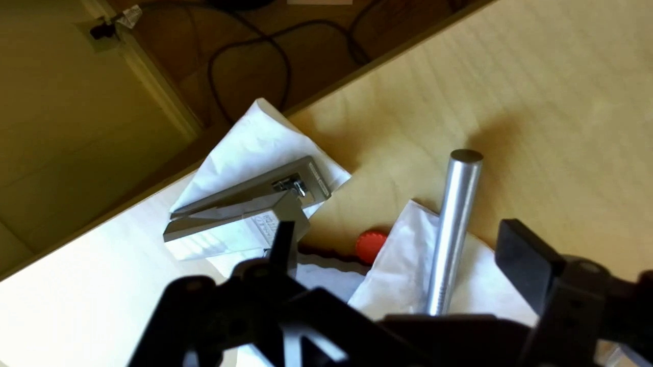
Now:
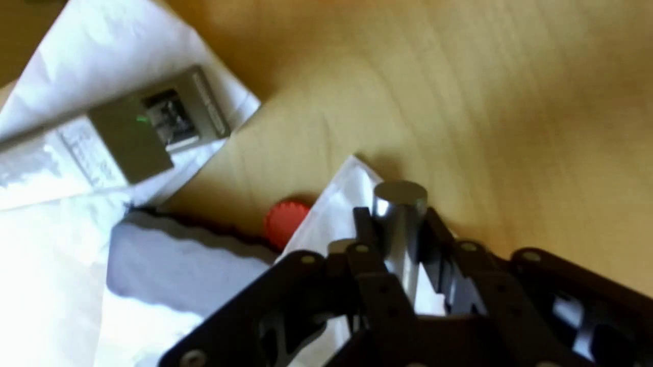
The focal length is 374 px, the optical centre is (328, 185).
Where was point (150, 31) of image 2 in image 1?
[282, 142]
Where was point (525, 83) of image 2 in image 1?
[519, 148]
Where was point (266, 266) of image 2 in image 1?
[361, 275]
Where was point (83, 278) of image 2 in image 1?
hidden
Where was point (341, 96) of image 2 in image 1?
[401, 165]
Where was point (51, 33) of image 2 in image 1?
[219, 147]
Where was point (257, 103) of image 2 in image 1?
[348, 175]
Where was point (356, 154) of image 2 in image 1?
[413, 198]
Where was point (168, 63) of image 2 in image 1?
[291, 157]
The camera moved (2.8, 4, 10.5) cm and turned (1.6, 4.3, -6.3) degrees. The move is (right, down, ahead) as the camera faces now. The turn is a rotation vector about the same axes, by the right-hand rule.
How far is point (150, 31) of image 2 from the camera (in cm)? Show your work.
Match in image 1: (282, 142)
Lens distortion: small
With the camera's turn undone = (282, 142) rotated by (-1.6, -4.3, 6.3) degrees = (258, 146)
Shift in y = 146 - 31 = 115 px
Pixels from centre = 146 - 185 = -39 px
Depth = (focal length * move down - pixels from centre * move ahead) / shift = (374 * 4 - (-39) * 10.5) / 115 = (1496 - (-409.5)) / 115 = 1905.5 / 115 = 16.6 cm
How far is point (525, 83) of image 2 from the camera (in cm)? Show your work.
Match in image 1: (519, 148)
Lens distortion: small
With the camera's turn undone = (519, 148) rotated by (-1.6, -4.3, 6.3) degrees = (487, 178)
Shift in y = 178 - 83 = 95 px
Pixels from centre = 178 - 185 = -7 px
Depth = (focal length * move down - pixels from centre * move ahead) / shift = (374 * 4 - (-7) * 10.5) / 95 = (1496 - (-73.5)) / 95 = 1569.5 / 95 = 16.5 cm
